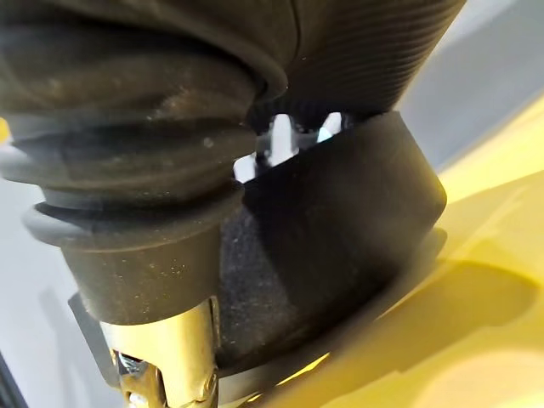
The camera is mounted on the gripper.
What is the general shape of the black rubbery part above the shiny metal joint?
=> A tapering tube with rounded rings
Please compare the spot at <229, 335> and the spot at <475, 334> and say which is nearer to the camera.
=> spot at <229, 335>
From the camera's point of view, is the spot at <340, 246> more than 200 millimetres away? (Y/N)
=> N
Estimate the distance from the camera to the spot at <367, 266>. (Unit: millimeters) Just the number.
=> 95
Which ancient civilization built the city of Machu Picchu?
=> The Inca
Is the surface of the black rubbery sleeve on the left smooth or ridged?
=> Ridged, with bulging folds
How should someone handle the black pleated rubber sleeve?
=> Hold it gently and avoid pinching or tearing its folds.
